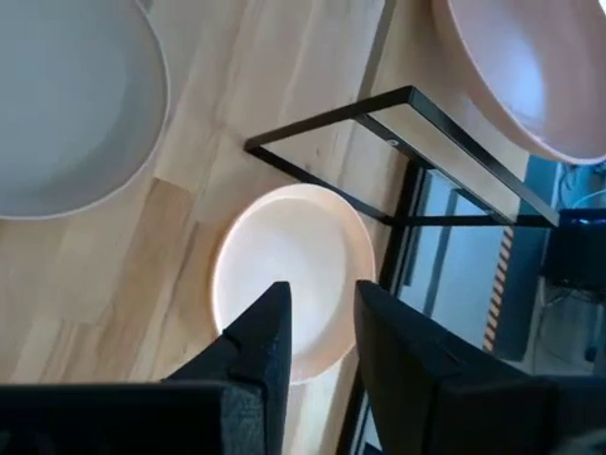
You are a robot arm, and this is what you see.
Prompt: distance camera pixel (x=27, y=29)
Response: Approx. 26.0 cm

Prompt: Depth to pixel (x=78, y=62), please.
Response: Approx. 27.9 cm

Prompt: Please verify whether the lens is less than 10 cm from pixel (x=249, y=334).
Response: Yep

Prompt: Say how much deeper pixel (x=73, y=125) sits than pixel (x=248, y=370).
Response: Approx. 21.9 cm

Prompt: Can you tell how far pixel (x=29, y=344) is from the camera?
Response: Approx. 26.7 cm

